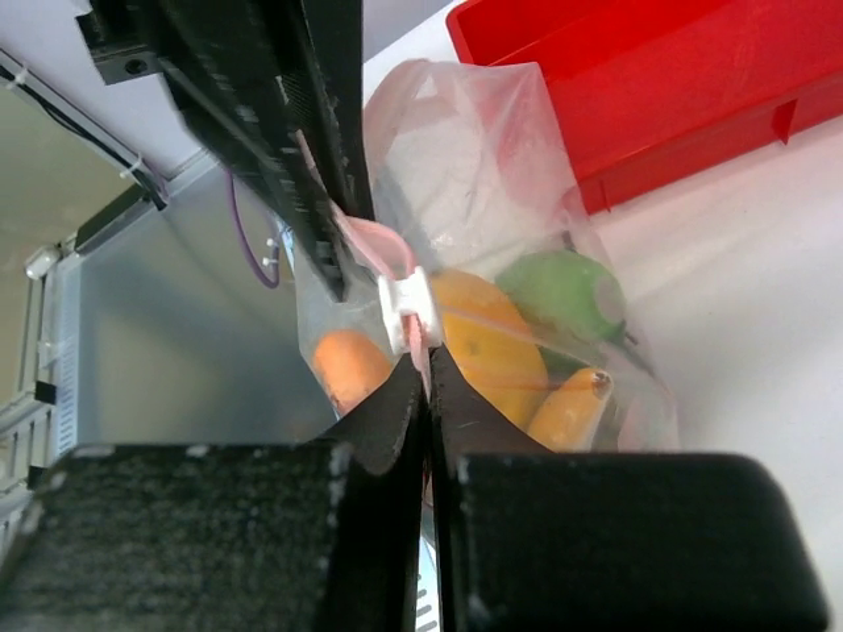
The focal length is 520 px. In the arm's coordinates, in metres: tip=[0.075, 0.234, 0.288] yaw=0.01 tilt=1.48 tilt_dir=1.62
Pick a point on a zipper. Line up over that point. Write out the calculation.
Zipper: pixel (366, 245)
Where the gripper would land: (423, 377)
Error right in the image ≈ -0.004 m
Error up in the image ≈ 0.027 m
Image right, in the arm's axes = (cos(yaw), sin(yaw)) = (cos(0.01), sin(0.01)) = (1.000, 0.010)
Image up, in the arm's axes = (-sin(yaw), cos(yaw)) = (-0.010, 1.000)
Move = error right × image right + error up × image up = -0.004 × (1.000, 0.010) + 0.027 × (-0.010, 1.000) = (-0.004, 0.027) m
Goal = tip + move = (0.075, 0.234) + (-0.004, 0.027) = (0.071, 0.261) m
Distance to move = √((-0.004)² + 0.027²) = 0.027 m
Lined up to begin with (within 0.02 m)? 0.027 ≥ 0.02, so no
